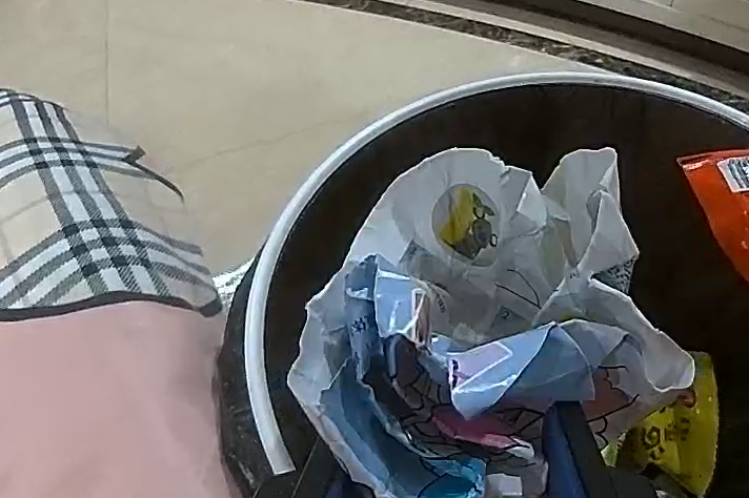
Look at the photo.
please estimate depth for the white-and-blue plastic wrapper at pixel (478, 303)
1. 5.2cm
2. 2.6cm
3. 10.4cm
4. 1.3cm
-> 3
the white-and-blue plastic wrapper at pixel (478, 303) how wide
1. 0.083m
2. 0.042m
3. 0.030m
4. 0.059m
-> 4
